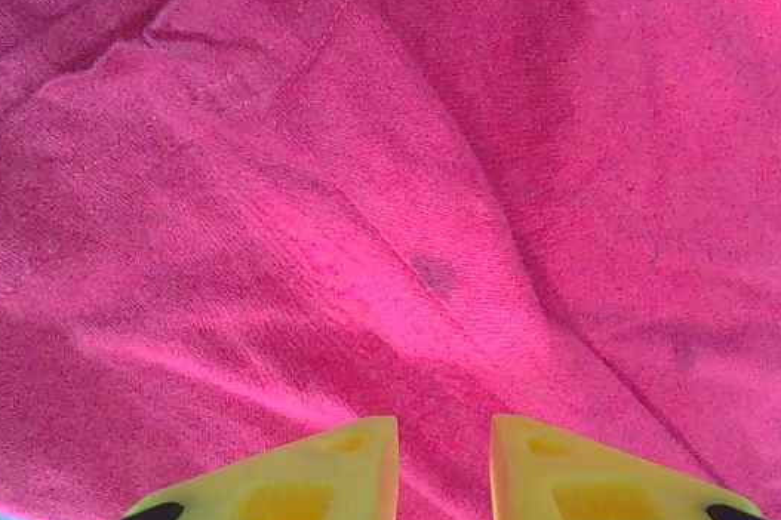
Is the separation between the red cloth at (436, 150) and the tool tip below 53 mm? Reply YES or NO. NO.
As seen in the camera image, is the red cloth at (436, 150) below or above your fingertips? Above.
